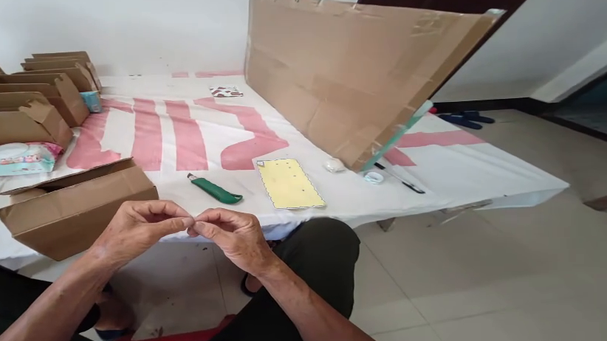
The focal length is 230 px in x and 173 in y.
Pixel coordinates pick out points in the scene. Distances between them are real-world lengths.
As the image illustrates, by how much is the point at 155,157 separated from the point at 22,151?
12.67 inches

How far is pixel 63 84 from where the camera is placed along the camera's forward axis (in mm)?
464

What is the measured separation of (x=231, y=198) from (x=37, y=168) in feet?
1.63

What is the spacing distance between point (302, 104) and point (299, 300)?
25.31 inches

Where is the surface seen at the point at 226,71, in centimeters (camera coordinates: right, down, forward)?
(-36.3, -66.9, 111.2)

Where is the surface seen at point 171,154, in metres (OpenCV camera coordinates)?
(-0.356, -0.061, 0.580)

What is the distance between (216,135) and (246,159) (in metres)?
0.16

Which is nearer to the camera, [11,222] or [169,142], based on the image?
[11,222]

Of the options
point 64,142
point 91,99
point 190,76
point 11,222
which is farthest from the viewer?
point 190,76

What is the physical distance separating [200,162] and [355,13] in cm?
53.0

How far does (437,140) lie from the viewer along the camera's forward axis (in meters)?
0.93

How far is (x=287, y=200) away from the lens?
1.833ft

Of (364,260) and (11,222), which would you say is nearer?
(11,222)

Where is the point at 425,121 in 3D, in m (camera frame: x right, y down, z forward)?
(0.387, -0.225, 1.008)

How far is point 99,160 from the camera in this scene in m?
0.48

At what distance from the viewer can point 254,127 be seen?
30.48 inches

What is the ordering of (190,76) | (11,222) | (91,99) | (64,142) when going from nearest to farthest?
1. (11,222)
2. (64,142)
3. (91,99)
4. (190,76)

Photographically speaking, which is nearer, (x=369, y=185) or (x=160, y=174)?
(x=160, y=174)

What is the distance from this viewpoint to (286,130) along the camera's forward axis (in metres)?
0.79

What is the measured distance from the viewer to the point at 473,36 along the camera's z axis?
1.393ft

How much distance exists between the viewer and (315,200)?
58.2 centimetres

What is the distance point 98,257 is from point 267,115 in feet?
2.53

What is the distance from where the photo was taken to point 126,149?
54.3cm
